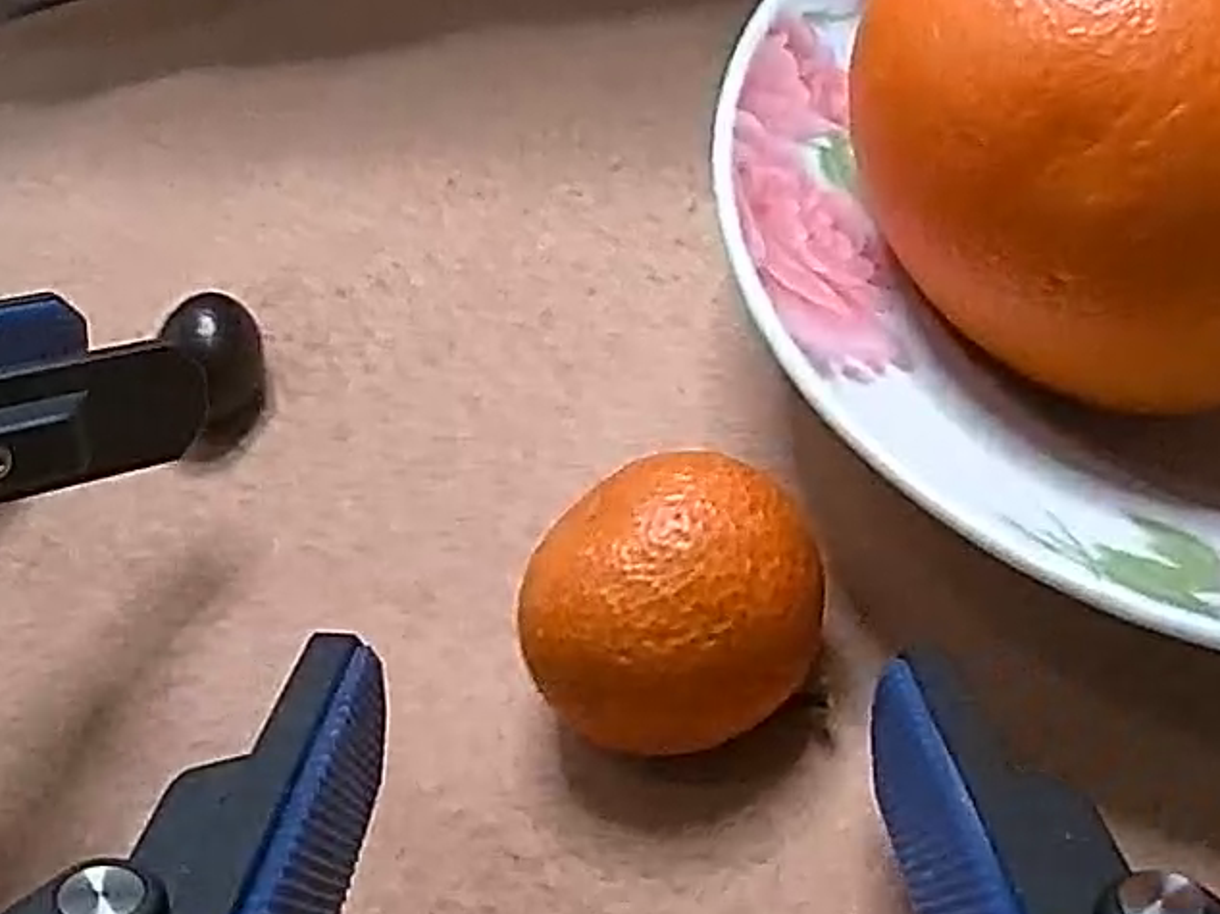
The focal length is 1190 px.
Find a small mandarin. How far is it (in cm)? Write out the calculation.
Location: (670, 599)
Opposite edges: (516, 605), (826, 605)
Apparent size = 826 - 516 = 310 px
Physical size ≈ 3.6 cm
Depth = focal length · physical size / apparent size = 1190 · 3.6 / 310 = 13.8 cm
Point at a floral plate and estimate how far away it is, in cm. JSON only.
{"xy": [801, 229], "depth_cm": 16.2}
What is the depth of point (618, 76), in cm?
23.7
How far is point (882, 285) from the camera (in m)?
0.158
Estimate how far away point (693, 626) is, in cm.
12.6
